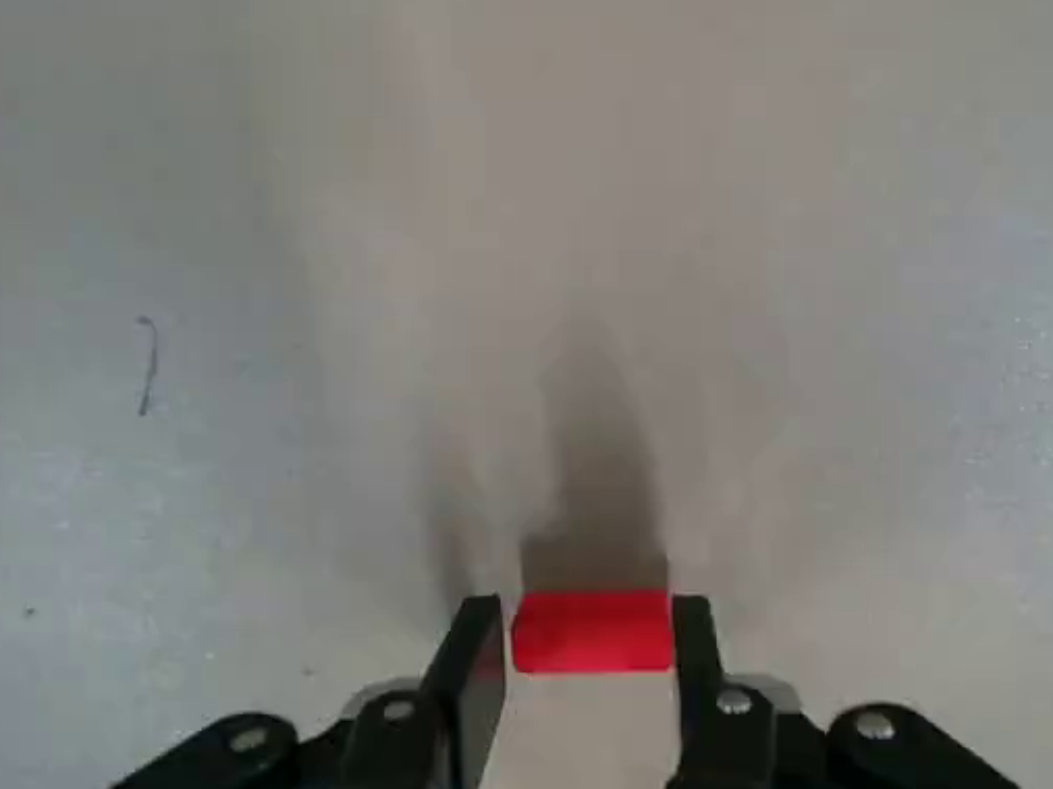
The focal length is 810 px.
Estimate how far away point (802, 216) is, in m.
0.154
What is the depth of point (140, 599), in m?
0.169
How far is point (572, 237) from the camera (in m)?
0.155
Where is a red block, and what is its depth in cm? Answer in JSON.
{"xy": [565, 630], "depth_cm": 15.1}
